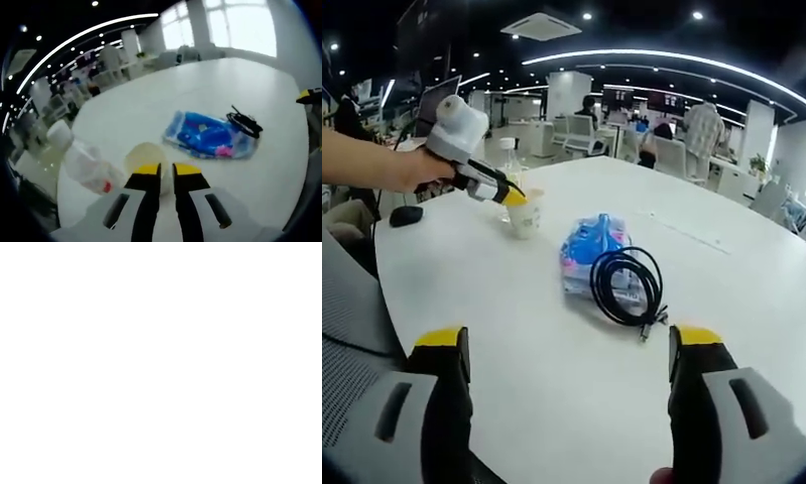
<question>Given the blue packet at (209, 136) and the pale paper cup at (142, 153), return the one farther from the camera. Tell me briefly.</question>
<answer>The more distant is the blue packet.</answer>
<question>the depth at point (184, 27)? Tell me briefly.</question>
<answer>Point (184, 27) sits about 8.4 feet away.</answer>
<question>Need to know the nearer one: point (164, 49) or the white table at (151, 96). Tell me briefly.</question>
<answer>It's the white table at (151, 96).</answer>
